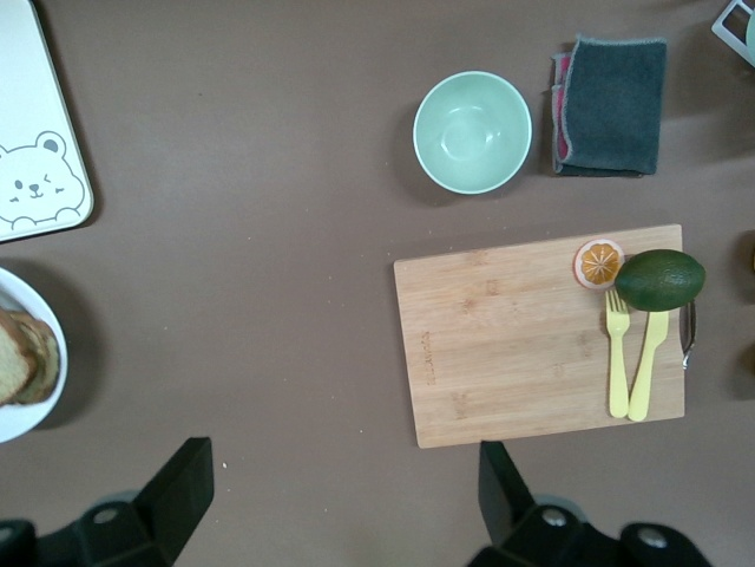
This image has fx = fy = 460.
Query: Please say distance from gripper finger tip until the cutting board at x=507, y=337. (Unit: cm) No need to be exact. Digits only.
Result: 41
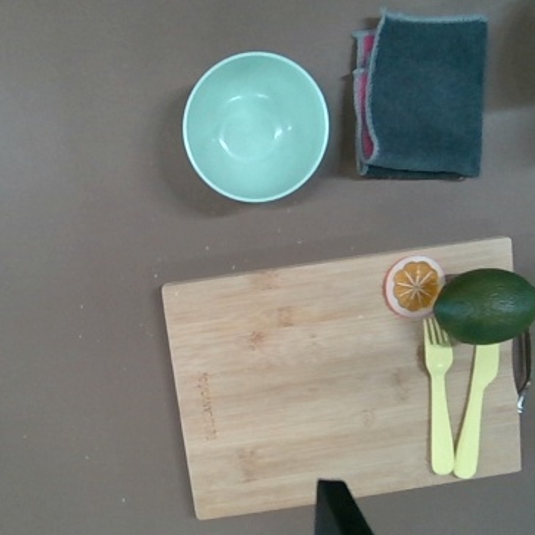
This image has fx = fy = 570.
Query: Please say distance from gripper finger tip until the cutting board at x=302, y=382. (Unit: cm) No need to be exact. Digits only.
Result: 40
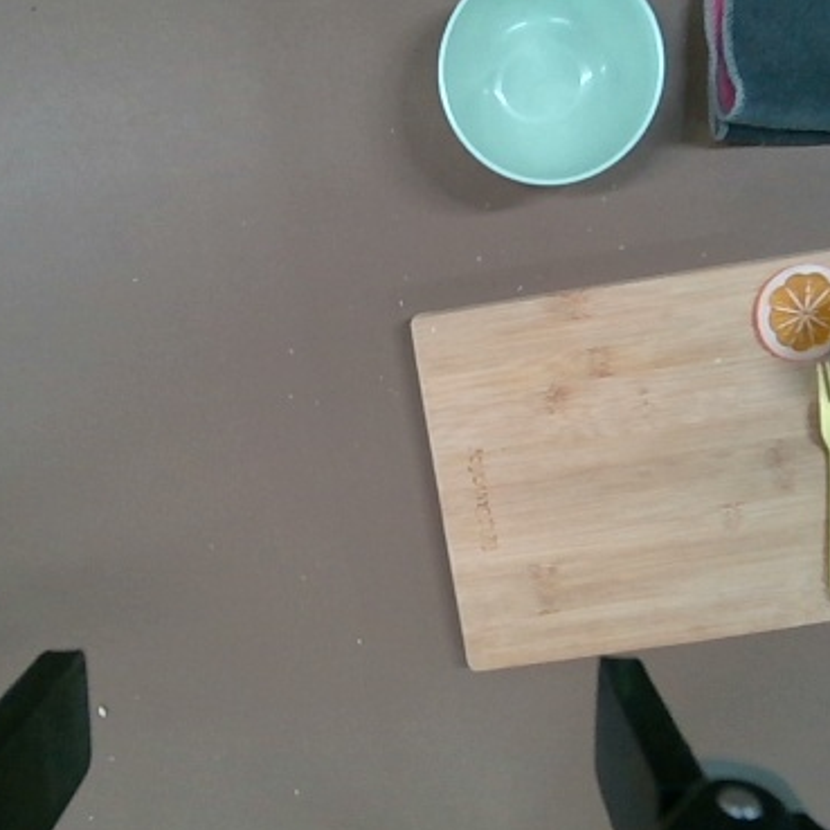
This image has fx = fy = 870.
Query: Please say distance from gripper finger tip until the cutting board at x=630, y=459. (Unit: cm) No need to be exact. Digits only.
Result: 41
